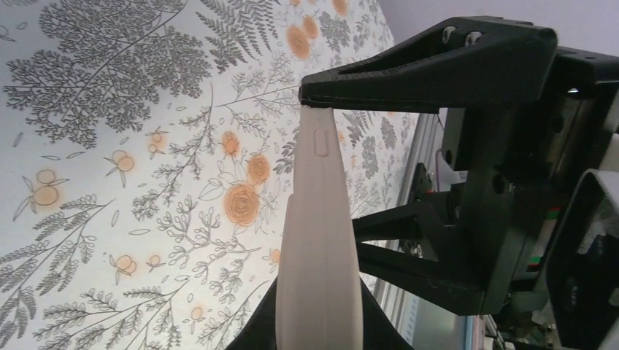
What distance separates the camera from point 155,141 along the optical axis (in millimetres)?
232

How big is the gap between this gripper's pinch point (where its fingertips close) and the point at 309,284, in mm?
35

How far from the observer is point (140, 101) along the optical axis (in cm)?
22.7

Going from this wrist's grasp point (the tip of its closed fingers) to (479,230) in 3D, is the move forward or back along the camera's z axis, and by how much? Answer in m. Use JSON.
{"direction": "forward", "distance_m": 0.048}

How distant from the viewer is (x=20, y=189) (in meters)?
0.171

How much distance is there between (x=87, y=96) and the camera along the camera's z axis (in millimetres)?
201

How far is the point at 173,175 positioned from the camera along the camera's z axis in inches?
9.44

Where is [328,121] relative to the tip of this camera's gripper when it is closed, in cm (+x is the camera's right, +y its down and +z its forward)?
(0.4, -5.1, 0.7)

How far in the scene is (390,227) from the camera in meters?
0.180

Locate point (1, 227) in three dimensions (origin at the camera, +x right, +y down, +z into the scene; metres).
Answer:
(-0.161, 0.028, 0.163)

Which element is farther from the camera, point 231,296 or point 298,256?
point 231,296

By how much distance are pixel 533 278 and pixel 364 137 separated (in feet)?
1.201

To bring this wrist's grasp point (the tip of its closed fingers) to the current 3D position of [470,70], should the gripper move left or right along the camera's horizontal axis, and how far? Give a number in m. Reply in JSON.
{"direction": "right", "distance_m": 0.048}

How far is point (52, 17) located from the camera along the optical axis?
0.191m

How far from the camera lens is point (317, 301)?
0.061 m

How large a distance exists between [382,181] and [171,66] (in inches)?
14.53

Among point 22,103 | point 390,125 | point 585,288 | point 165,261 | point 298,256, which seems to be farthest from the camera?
point 390,125

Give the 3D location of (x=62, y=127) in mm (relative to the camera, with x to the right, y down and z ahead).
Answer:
(-150, -28, 188)

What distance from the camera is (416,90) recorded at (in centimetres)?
10.6

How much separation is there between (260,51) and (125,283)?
0.803ft

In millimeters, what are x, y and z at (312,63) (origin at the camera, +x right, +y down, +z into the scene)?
(2, -140, 401)

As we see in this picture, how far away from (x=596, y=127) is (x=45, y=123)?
0.262 m

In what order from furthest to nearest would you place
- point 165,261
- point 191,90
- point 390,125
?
point 390,125 > point 191,90 > point 165,261

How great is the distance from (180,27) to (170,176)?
4.92 inches

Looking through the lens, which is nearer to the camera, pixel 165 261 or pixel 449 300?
pixel 449 300

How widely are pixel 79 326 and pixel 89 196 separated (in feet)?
0.251

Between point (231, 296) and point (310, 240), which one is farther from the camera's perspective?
point (231, 296)
